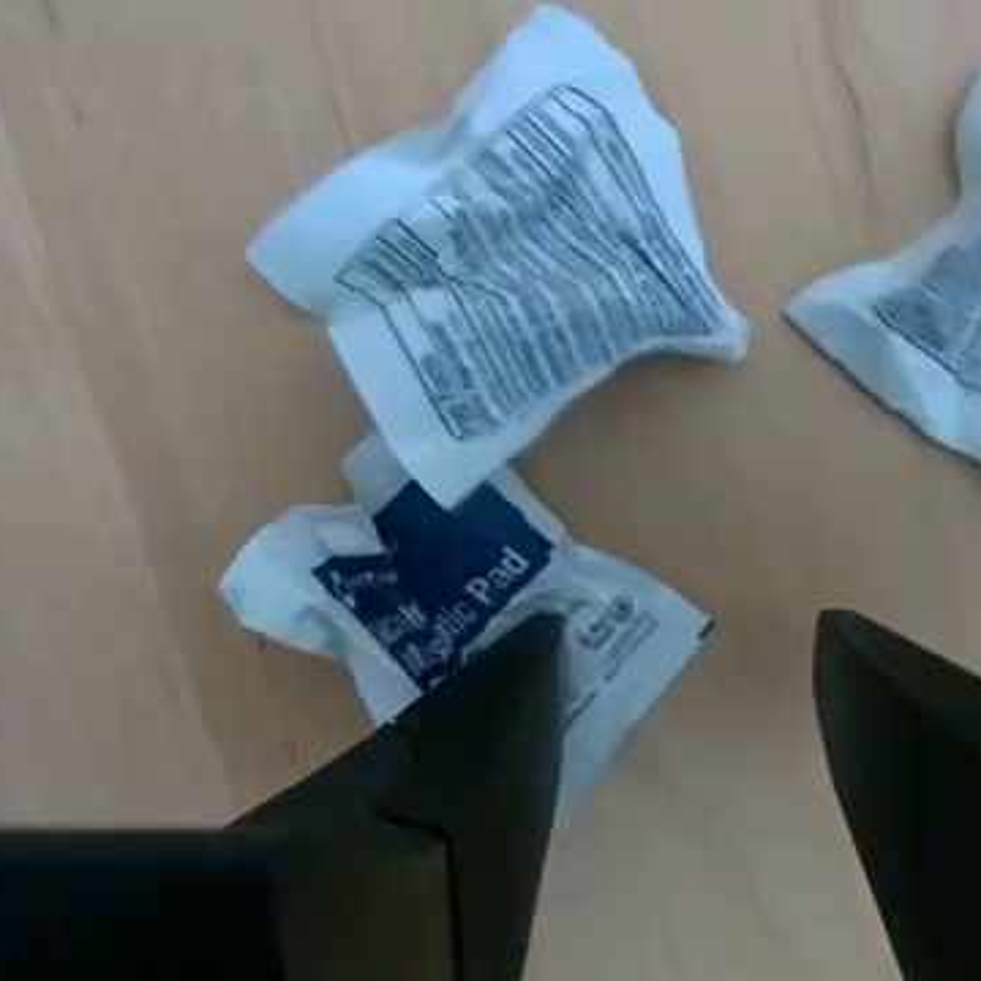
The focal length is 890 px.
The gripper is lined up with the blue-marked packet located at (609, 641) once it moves 0.3 inches to the left and 0.0 inches up.
